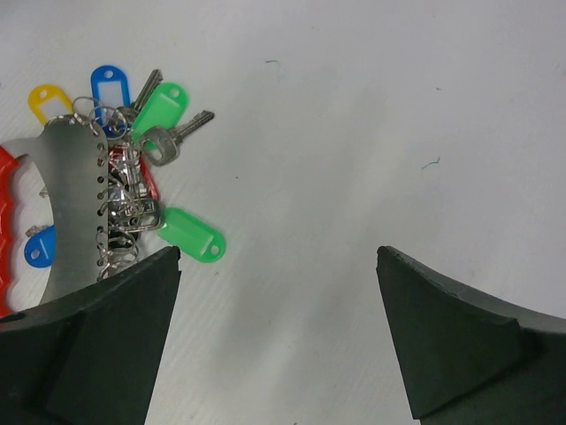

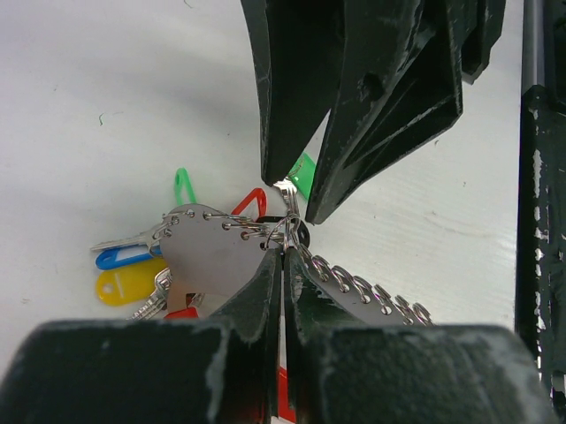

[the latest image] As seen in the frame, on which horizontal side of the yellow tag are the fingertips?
right
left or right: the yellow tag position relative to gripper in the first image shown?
left
